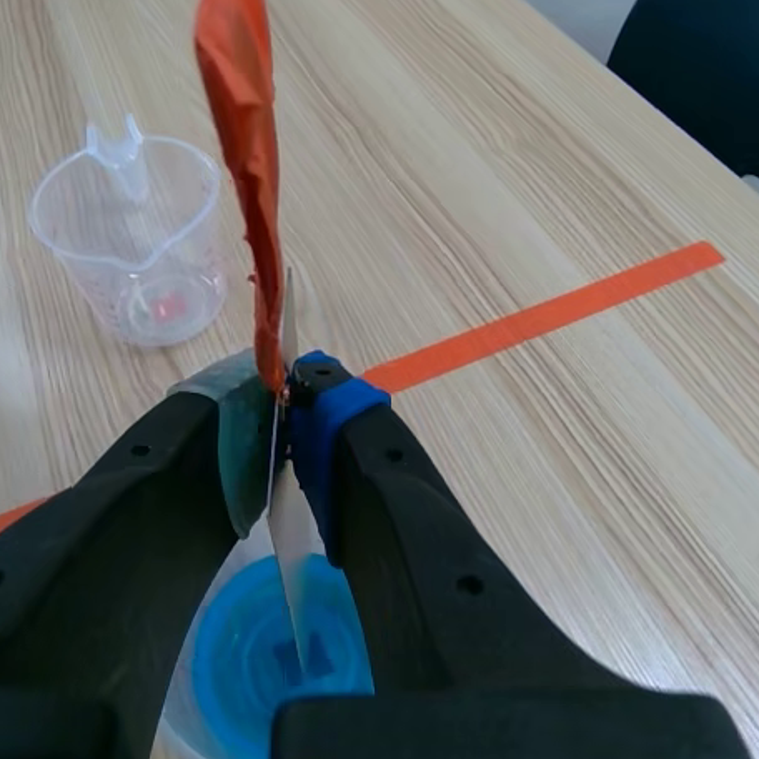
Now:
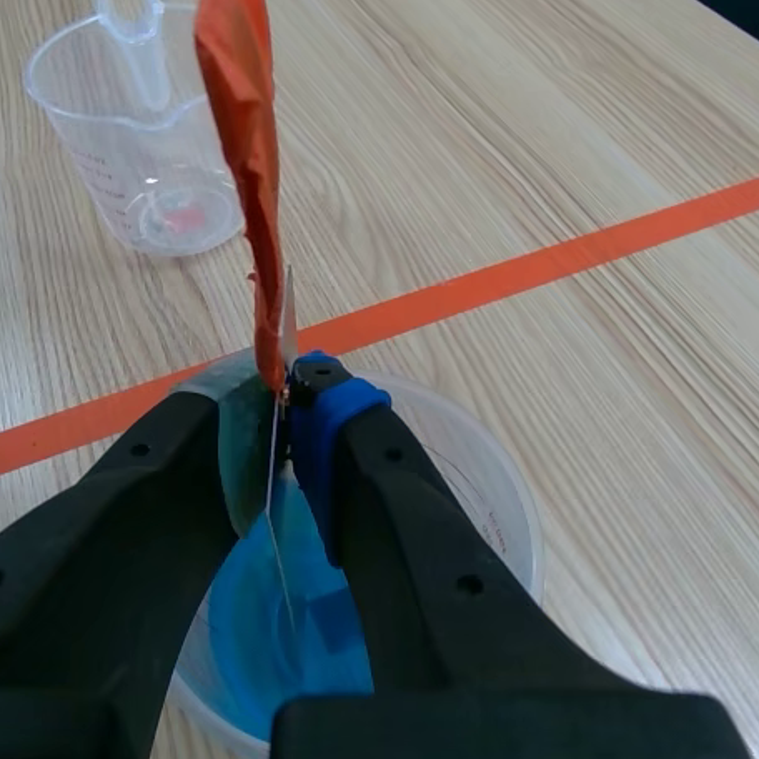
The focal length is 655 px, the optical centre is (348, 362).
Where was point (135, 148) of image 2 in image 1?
[123, 279]
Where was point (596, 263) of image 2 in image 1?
[515, 343]
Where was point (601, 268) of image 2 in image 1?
[519, 347]
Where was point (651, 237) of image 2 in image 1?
[563, 316]
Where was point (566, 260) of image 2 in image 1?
[490, 340]
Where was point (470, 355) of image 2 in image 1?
hidden
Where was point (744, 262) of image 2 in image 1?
[640, 338]
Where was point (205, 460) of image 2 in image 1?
on the gripper
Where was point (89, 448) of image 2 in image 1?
hidden
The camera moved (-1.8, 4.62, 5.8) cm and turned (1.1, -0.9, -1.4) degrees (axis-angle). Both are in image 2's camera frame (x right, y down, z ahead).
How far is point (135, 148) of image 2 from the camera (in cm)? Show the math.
Same point in image 1: (123, 279)
Lens distortion: small
Corrected for the turn = (123, 279) rotated by (-1.1, 0.9, 1.4) degrees = (137, 287)
Parallax in y = 287 - 148 = 139 px
Pixels from centre = 287 - 362 = -75 px
Depth = (focal length * move down - pixels from centre * move ahead) / parallax = (655 * 4.62 - (-75) * 5.8) / 139 = (3026.1 - (-435)) / 139 = 3461.1 / 139 = 24.9 cm
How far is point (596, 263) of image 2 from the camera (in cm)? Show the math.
Same point in image 1: (515, 343)
Lens distortion: small
Corrected for the turn = (515, 343) rotated by (-1.1, 0.9, 1.4) degrees = (526, 360)
Parallax in y = 360 - 263 = 97 px
Pixels from centre = 360 - 362 = -2 px
Depth = (focal length * move down - pixels from centre * move ahead) / parallax = (655 * 4.62 - (-2) * 5.8) / 97 = (3026.1 - (-11.6)) / 97 = 3037.7 / 97 = 31.3 cm
